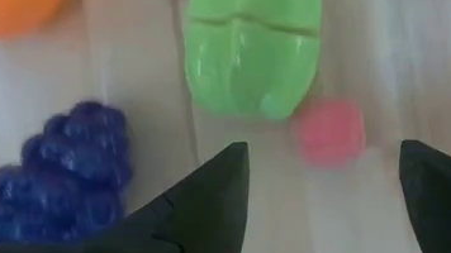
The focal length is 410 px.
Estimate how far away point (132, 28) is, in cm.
17.9
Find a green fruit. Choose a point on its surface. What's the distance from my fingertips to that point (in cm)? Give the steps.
Where the fingertips would meet: pixel (327, 156), depth ≈ 10.9 cm
Green fruit: pixel (252, 41), depth ≈ 13.5 cm
Ahead = object depth − fingertip depth = 13.5 − 10.9 = 2.6 cm
Right of the fingertips ≈ -2.2 cm
Down from the fingertips ≈ -3.4 cm
Distance = √(ahead² + right² + down²) = √(2.6² + (-2.2)² + (-3.4)²) = 4.8 cm
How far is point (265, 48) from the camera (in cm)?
13.7
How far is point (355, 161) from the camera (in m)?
0.171
